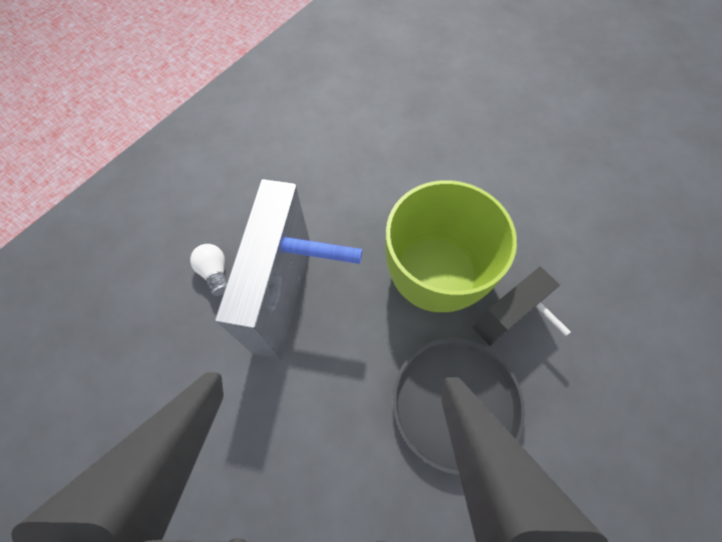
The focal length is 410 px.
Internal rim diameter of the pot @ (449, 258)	98mm
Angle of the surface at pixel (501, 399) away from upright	90°
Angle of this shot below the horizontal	66°
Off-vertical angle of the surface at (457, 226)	14°
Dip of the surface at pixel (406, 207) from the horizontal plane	88°
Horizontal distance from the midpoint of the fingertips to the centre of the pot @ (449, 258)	158mm
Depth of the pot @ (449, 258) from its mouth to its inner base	76mm
